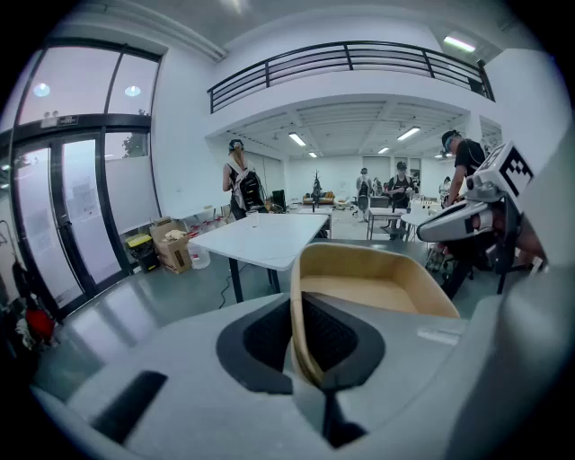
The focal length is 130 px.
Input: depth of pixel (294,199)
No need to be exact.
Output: approx. 21 feet
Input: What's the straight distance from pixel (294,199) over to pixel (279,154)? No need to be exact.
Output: approx. 7 feet
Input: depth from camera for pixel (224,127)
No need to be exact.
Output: approx. 7 feet
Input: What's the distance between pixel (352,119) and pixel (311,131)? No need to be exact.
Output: approx. 5 feet
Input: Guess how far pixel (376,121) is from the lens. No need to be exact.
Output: approx. 8 feet
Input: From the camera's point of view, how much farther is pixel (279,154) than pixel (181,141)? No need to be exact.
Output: approx. 12 feet
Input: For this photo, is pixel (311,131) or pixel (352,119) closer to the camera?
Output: pixel (352,119)
